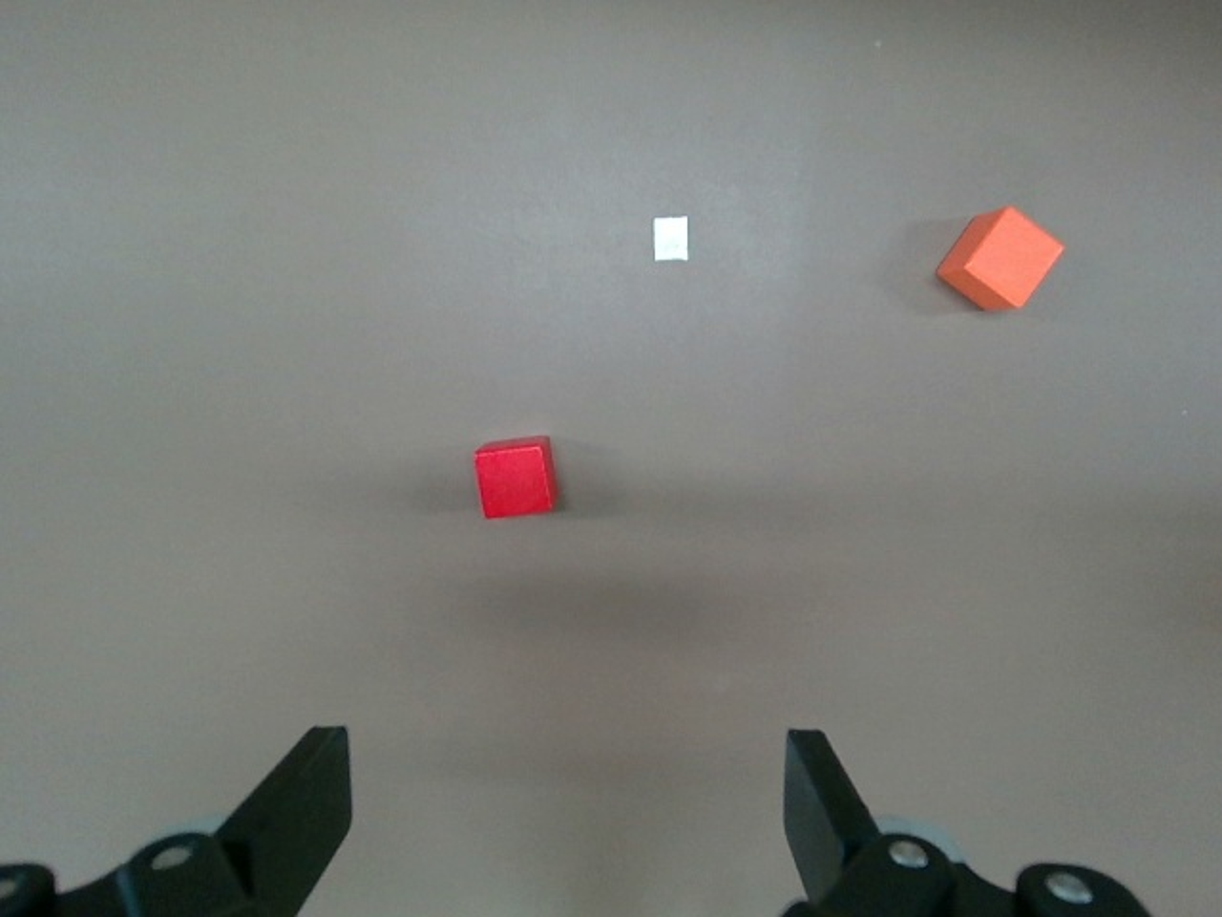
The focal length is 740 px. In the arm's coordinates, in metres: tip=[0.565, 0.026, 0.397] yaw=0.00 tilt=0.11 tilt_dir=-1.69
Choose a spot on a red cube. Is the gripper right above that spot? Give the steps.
Red cube: at (514, 480)
Where the gripper would land: (609, 445)
Gap right in the picture ≈ -0.066 m
Gap up in the picture ≈ -0.016 m
Picture right, in the arm's axes = (cos(yaw), sin(yaw)) = (cos(0.00), sin(0.00)) = (1.000, 0.000)
Picture up, in the arm's axes = (-sin(yaw), cos(yaw)) = (0.000, 1.000)
Move = gap right × picture right + gap up × picture up = -0.066 × (1.000, 0.000) + (-0.016) × (0.000, 1.000) = (-0.066, -0.016) m
Goal = tip + move = (0.565, 0.026) + (-0.066, -0.016) = (0.499, 0.010) m
Length of the move = √((-0.066)² + (-0.016)²) = 0.068 m
Lined up (within 0.02 m)? 0.068 ≥ 0.02, so no
